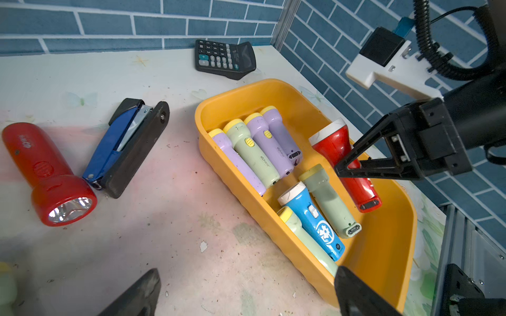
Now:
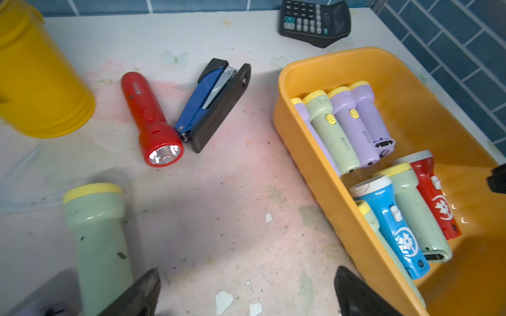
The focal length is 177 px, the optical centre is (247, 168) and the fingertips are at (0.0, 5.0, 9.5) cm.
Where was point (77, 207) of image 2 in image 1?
out of view
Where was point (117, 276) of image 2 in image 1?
out of view
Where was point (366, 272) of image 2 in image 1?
[300, 267]
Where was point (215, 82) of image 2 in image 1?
[130, 122]
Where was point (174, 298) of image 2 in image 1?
out of view
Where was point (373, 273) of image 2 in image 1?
[304, 267]
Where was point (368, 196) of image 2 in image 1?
[291, 202]
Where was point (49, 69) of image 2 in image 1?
out of view
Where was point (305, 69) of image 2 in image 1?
[219, 103]
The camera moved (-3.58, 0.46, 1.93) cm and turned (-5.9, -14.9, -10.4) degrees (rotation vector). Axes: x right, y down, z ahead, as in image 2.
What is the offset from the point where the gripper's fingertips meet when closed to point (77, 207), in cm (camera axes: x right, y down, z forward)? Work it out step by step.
Match in image 1: out of view, so can't triangulate
Depth: about 15.5 cm
Right of the camera: about -14.9 cm
Down from the camera: about 3.1 cm
Offset = (right, down, depth) - fingertips = (-14.9, 3.1, 15.5) - (0.0, 5.0, 9.5) = (-14.9, -1.9, 6.0) cm
Between the fingers? no
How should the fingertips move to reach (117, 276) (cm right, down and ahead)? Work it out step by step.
Match in image 1: out of view, so can't triangulate
Depth: about 15.3 cm
Right of the camera: about -11.2 cm
Down from the camera: about 8.6 cm
Offset = (right, down, depth) - fingertips = (-11.2, 8.6, 15.3) - (0.0, 5.0, 9.5) = (-11.2, 3.6, 5.8) cm
Between the fingers? no
